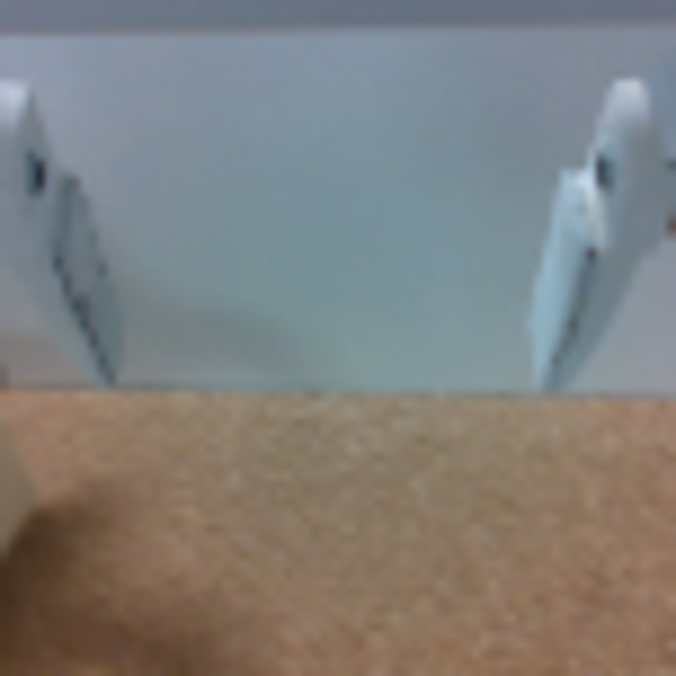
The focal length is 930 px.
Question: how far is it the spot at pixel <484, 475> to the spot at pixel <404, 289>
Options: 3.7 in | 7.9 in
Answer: 3.7 in

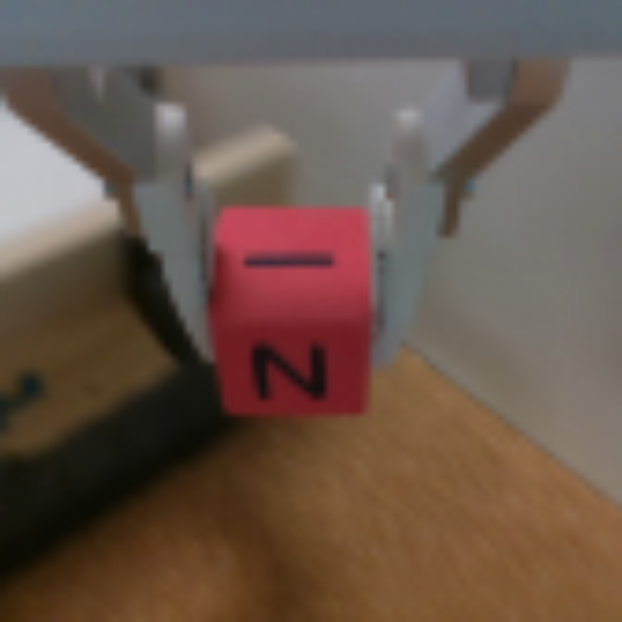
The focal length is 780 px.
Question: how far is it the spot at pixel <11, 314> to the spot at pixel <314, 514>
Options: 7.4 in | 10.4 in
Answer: 7.4 in

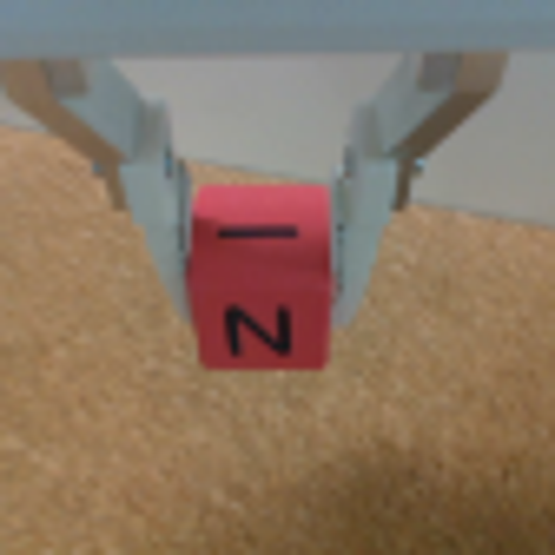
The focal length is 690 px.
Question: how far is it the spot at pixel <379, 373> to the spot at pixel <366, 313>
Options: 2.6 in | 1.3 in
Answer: 1.3 in

